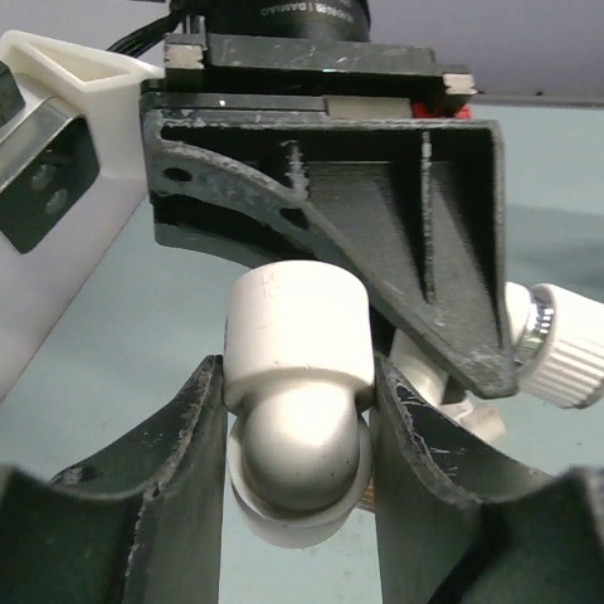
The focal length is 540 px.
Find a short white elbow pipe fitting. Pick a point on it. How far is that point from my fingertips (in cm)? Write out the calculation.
Where the fingertips would meet: at (307, 368), depth ≈ 14.9 cm
Short white elbow pipe fitting: at (298, 361), depth ≈ 11.6 cm
Ahead = object depth - fingertip depth = 11.6 - 14.9 = -3.3 cm
Right of the fingertips ≈ -0.1 cm
Down from the fingertips ≈ -0.5 cm
Total distance = √(ahead² + right² + down²) = √((-3.3)² + (-0.1)² + (-0.5)²) = 3.3 cm
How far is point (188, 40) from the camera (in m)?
0.143
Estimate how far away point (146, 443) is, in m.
0.087
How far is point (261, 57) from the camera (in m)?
0.145
